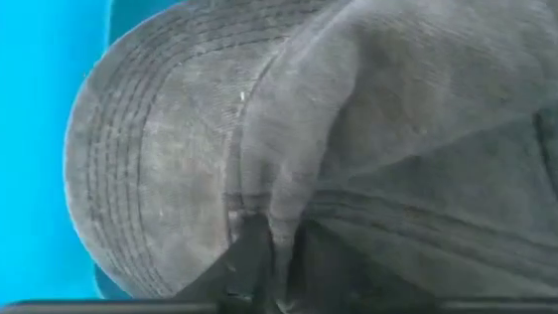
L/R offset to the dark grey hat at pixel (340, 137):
Right: 1.5 cm
